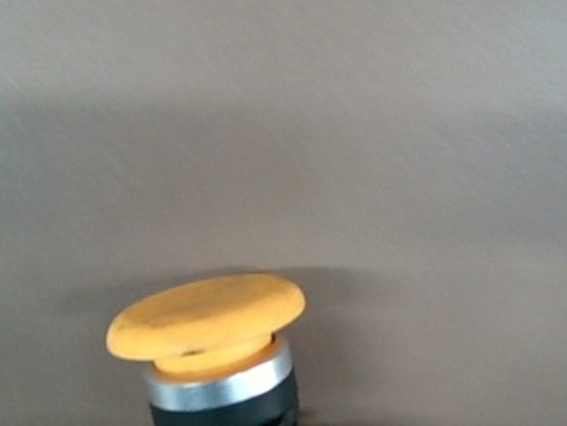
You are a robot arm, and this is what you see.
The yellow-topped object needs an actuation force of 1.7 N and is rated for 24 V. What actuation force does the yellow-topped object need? It needs an actuation force of 1.7 N.
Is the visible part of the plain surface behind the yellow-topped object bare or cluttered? The surface is bare.
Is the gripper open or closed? Can't tell, no gripper visible
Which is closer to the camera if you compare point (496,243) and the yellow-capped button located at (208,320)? the yellow-capped button located at (208,320)
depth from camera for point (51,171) Roughly 15.4 cm.
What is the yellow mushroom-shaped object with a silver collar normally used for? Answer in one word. Pressing
